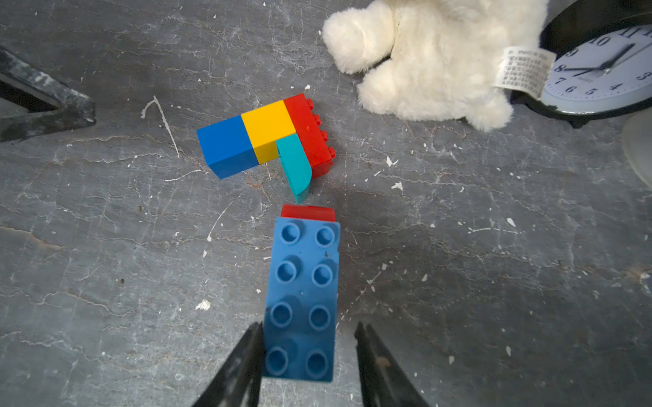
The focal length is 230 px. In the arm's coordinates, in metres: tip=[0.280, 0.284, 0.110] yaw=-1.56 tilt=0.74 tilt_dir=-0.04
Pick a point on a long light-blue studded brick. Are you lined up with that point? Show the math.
Long light-blue studded brick: at (303, 299)
Where the gripper would land if lowered vertically: (315, 333)
Offset right in the image ≈ -0.006 m
Offset up in the image ≈ 0.013 m
Image right, in the arm's axes = (cos(yaw), sin(yaw)) = (cos(-1.56), sin(-1.56)) = (0.011, -1.000)
Image up, in the arm's axes = (-sin(yaw), cos(yaw)) = (1.000, 0.011)
Move = offset right * image right + offset up * image up = -0.006 * (0.011, -1.000) + 0.013 * (1.000, 0.011) = (0.013, 0.006) m
New position = tip + move = (0.280, 0.284) + (0.013, 0.006) = (0.293, 0.290) m
Length of the move = sqrt(0.013^2 + 0.006^2) = 0.014 m
Lined up (within 0.02 m)? 0.014 < 0.02, so yes
